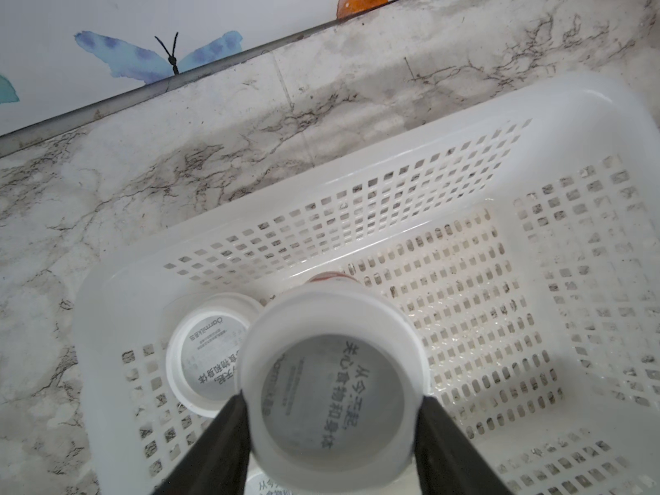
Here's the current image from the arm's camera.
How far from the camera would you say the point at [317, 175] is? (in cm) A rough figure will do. 16 centimetres.
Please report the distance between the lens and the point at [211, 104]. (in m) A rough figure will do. 0.28 metres.
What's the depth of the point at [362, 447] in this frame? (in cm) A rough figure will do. 9 centimetres.
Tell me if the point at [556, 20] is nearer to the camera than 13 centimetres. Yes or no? No.
